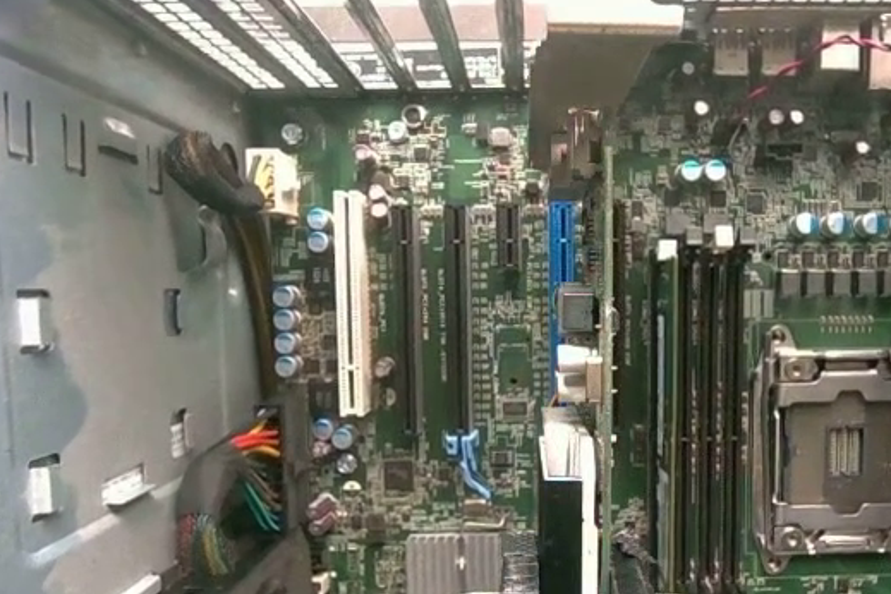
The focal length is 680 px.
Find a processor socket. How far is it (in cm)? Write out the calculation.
Location: (843, 435)
Edge pixels: (843, 351), (846, 554)
Apparent size = √((846 − 843)² + (554 − 351)²) = 203 px
True size ≈ 8.4 cm
Distance = focal length × true size / apparent size = 680 × 8.4 / 203 = 28.1 cm
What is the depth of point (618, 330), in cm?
27.1
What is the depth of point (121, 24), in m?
0.18
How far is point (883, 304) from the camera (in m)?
0.27
